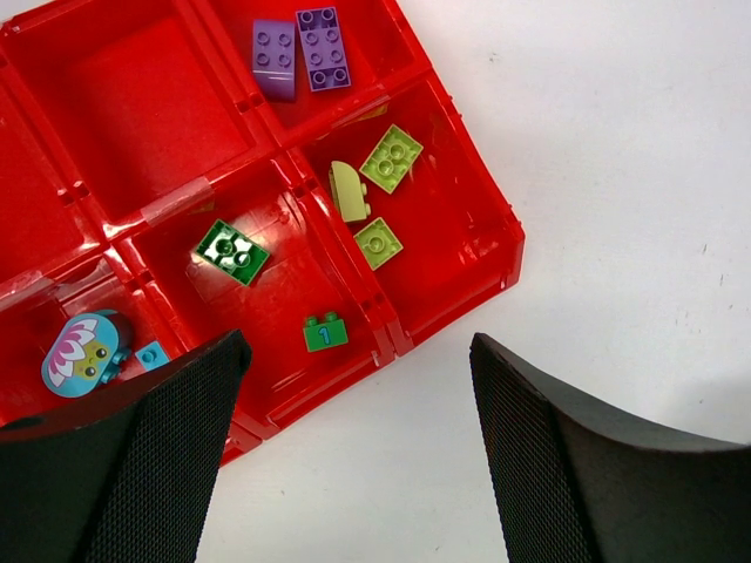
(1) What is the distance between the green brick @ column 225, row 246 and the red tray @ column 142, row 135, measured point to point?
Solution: 11.0cm.
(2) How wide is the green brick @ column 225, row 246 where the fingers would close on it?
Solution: 3.1cm.
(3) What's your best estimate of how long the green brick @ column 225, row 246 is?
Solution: 4.6cm.
